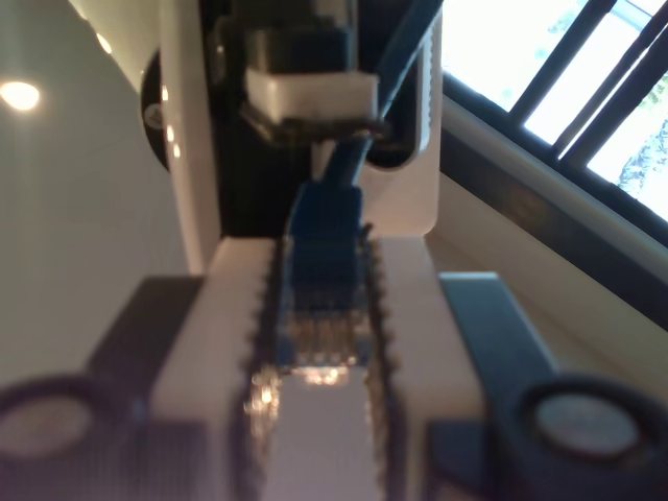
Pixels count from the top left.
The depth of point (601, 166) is 6.9 ft.
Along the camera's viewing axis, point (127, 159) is 6.1 ft out.
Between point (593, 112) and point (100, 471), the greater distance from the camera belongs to point (593, 112).
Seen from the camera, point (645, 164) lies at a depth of 6.8 ft.
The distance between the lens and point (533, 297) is 6.8 ft.
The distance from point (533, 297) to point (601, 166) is 1.6 ft.
